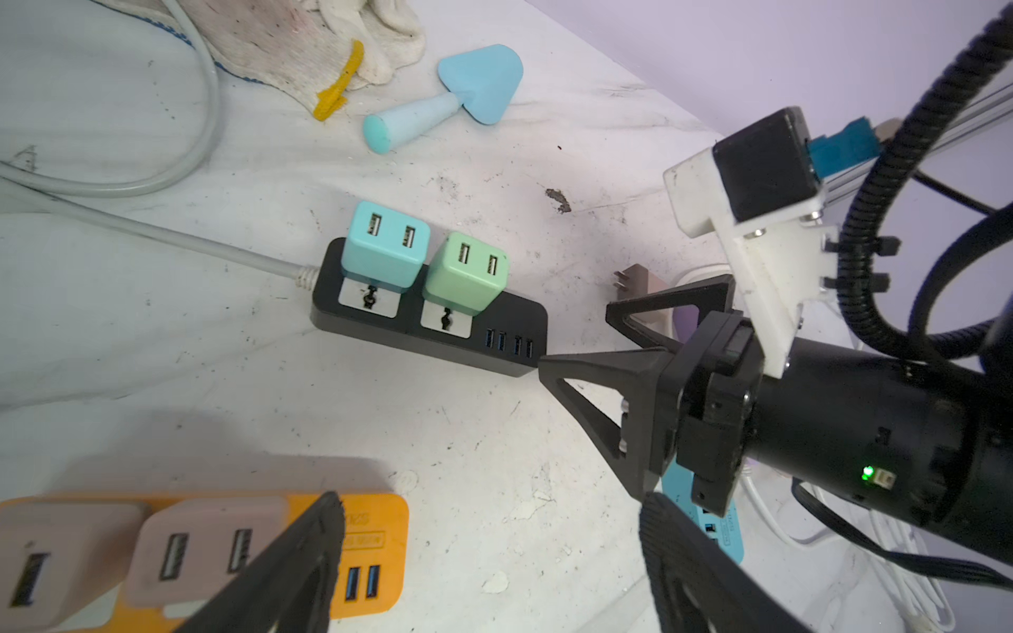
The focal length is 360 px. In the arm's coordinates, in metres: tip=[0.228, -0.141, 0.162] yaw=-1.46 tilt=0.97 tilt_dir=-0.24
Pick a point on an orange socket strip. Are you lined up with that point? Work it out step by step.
Orange socket strip: pixel (378, 547)
Going straight down, the gripper lands at: (398, 500)
Gap right in the image ≈ -0.008 m
Gap up in the image ≈ -0.019 m
Image right, in the arm's axes = (cos(yaw), sin(yaw)) = (cos(-1.46), sin(-1.46)) = (0.111, -0.994)
Image up, in the arm's axes = (-sin(yaw), cos(yaw)) = (0.994, 0.111)
Move = gap right · image right + gap up · image up = -0.008 · (0.111, -0.994) + (-0.019) · (0.994, 0.111) = (-0.020, 0.006) m
New position = tip + move = (0.228, -0.141) + (-0.020, 0.006) = (0.208, -0.135) m
Distance to move = √((-0.020)² + 0.006²) = 0.021 m
Lined up (within 0.02 m)? 0.021 ≥ 0.02, so no
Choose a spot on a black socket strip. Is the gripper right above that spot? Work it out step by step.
Black socket strip: pixel (521, 320)
Going straight down, the gripper lands at: (398, 500)
Gap right in the image ≈ 0.076 m
Gap up in the image ≈ 0.108 m
Image right, in the arm's axes = (cos(yaw), sin(yaw)) = (cos(-1.46), sin(-1.46)) = (0.111, -0.994)
Image up, in the arm's axes = (-sin(yaw), cos(yaw)) = (0.994, 0.111)
Move = gap right · image right + gap up · image up = 0.076 · (0.111, -0.994) + 0.108 · (0.994, 0.111) = (0.116, -0.064) m
New position = tip + move = (0.228, -0.141) + (0.116, -0.064) = (0.344, -0.205) m
Distance to move = √(0.116² + (-0.064)²) = 0.132 m
Lined up (within 0.02 m)? 0.132 ≥ 0.02, so no
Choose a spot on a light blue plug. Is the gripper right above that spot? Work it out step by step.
Light blue plug: pixel (384, 247)
Going straight down, the gripper lands at: (398, 500)
Gap right in the image ≈ -0.030 m
Gap up in the image ≈ 0.112 m
Image right, in the arm's axes = (cos(yaw), sin(yaw)) = (cos(-1.46), sin(-1.46)) = (0.111, -0.994)
Image up, in the arm's axes = (-sin(yaw), cos(yaw)) = (0.994, 0.111)
Move = gap right · image right + gap up · image up = -0.030 · (0.111, -0.994) + 0.112 · (0.994, 0.111) = (0.108, 0.042) m
New position = tip + move = (0.228, -0.141) + (0.108, 0.042) = (0.336, -0.099) m
Distance to move = √(0.108² + 0.042²) = 0.116 m
Lined up (within 0.02 m)? 0.116 ≥ 0.02, so no
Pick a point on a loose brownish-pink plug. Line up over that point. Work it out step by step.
Loose brownish-pink plug: pixel (639, 280)
Going straight down, the gripper lands at: (398, 500)
Gap right in the image ≈ 0.211 m
Gap up in the image ≈ 0.173 m
Image right, in the arm's axes = (cos(yaw), sin(yaw)) = (cos(-1.46), sin(-1.46)) = (0.111, -0.994)
Image up, in the arm's axes = (-sin(yaw), cos(yaw)) = (0.994, 0.111)
Move = gap right · image right + gap up · image up = 0.211 · (0.111, -0.994) + 0.173 · (0.994, 0.111) = (0.195, -0.191) m
New position = tip + move = (0.228, -0.141) + (0.195, -0.191) = (0.423, -0.332) m
Distance to move = √(0.195² + (-0.191)²) = 0.273 m
Lined up before the move (within 0.02 m)? 0.273 ≥ 0.02, so no
